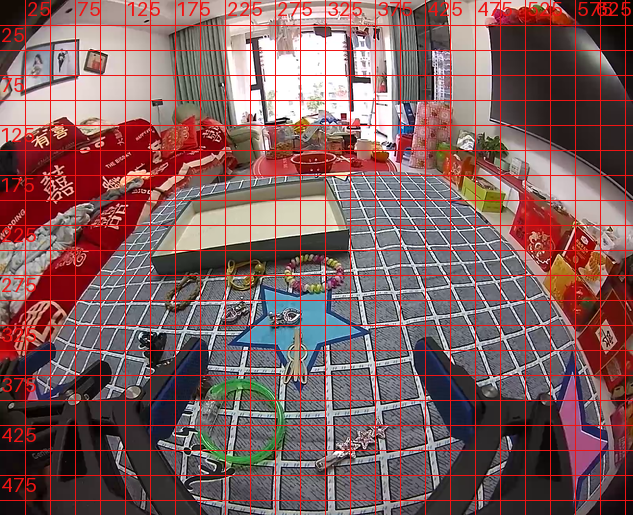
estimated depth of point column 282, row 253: 32 cm
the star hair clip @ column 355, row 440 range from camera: 15 cm
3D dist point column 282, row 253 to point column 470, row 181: 201 cm
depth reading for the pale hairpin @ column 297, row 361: 21 cm
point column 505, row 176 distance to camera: 142 cm
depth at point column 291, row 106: 392 cm
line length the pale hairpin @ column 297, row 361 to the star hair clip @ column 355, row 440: 9 cm
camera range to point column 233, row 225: 41 cm
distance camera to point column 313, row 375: 20 cm
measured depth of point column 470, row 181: 160 cm
